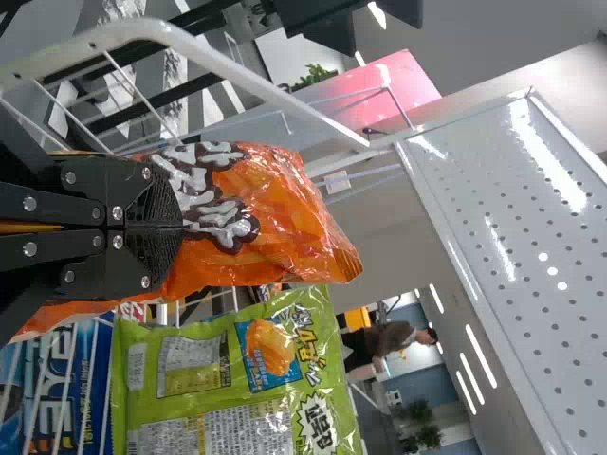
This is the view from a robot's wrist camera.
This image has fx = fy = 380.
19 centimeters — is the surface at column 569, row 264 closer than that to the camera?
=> no
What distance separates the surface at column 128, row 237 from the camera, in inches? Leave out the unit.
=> 5.3
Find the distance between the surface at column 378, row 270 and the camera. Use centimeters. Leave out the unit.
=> 190.9
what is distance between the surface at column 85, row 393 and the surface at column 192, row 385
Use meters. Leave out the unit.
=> 0.118
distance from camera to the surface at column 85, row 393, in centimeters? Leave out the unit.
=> 35.3
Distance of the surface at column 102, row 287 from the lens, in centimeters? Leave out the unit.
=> 12.2
